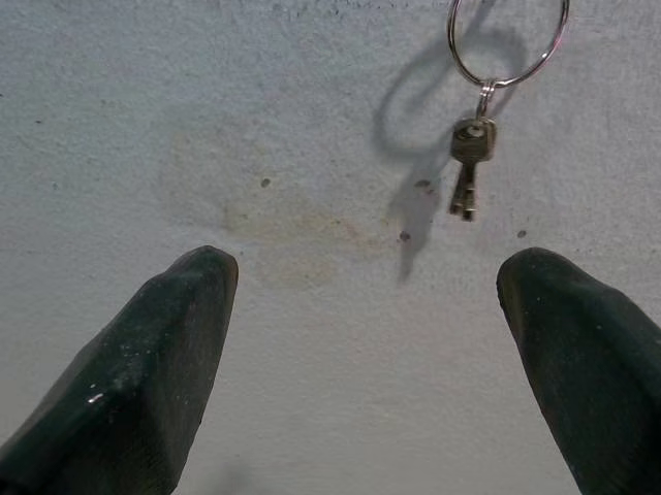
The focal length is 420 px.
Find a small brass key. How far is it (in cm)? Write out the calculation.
Location: (473, 136)
Opposite edges: (458, 214), (478, 117)
Apparent span = sqrt((478 - 458)**2 + (214 - 117)**2) = 99 px
Real span ~ 3.9 cm
Depth = focal length * real span / apparent span = 420 * 3.9 / 99 = 16.5 cm
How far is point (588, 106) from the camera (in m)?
0.147
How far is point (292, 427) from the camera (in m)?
0.243
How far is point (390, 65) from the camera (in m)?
0.144
